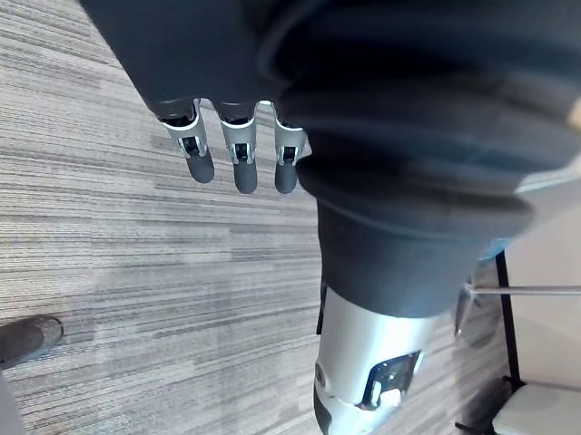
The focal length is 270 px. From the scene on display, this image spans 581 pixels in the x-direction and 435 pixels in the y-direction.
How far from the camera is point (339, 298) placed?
7.9 cm

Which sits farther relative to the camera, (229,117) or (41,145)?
(41,145)

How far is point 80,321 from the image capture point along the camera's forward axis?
459mm

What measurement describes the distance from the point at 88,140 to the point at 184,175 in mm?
165

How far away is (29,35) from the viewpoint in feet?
1.465

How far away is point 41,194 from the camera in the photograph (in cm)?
44.6

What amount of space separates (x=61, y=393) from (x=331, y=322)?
0.579 meters

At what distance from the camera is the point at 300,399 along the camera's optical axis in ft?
2.255

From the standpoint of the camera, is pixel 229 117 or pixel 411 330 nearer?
pixel 411 330

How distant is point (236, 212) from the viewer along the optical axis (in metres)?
0.629

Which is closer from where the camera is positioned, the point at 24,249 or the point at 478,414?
the point at 24,249

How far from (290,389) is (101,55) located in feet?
2.654

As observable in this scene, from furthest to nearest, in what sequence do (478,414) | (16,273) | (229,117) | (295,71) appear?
(478,414) → (16,273) → (229,117) → (295,71)

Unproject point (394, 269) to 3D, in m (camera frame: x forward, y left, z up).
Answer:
(0.066, -0.023, -0.011)

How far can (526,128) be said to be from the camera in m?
0.049

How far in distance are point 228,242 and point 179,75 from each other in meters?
0.554

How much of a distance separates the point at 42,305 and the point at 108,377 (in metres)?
0.161

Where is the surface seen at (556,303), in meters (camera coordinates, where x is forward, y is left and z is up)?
(1.506, -1.435, -0.427)

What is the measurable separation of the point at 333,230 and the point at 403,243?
0.057 ft

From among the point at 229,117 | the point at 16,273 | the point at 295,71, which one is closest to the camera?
the point at 295,71

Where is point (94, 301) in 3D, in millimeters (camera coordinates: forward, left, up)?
(471, 347, -129)

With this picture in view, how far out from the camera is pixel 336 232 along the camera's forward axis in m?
0.070

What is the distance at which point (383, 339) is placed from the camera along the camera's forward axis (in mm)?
76
